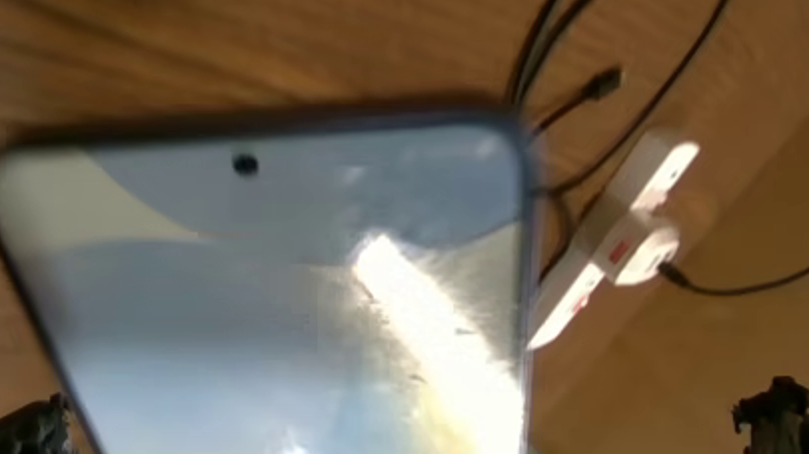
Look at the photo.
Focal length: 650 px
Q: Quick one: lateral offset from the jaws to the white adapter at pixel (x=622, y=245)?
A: 16.5 cm to the right
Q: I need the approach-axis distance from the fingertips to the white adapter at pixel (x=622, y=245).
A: 33.5 cm
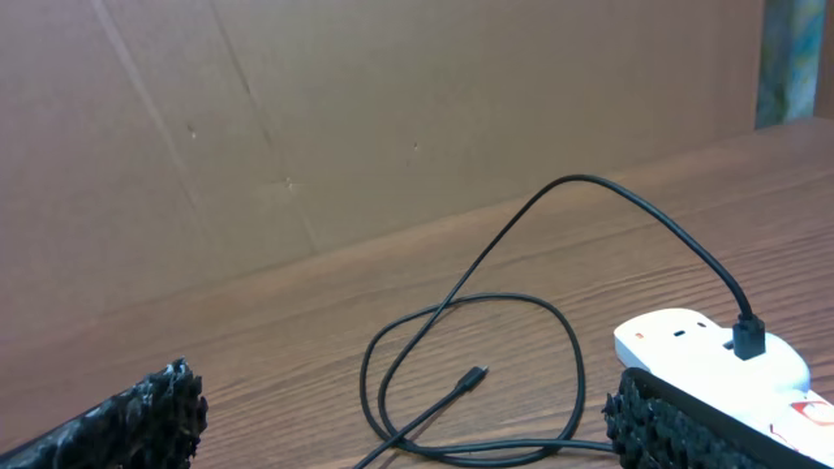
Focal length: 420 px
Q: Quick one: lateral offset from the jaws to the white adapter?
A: 17.4 cm to the right
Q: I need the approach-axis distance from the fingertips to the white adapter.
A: 15.7 cm
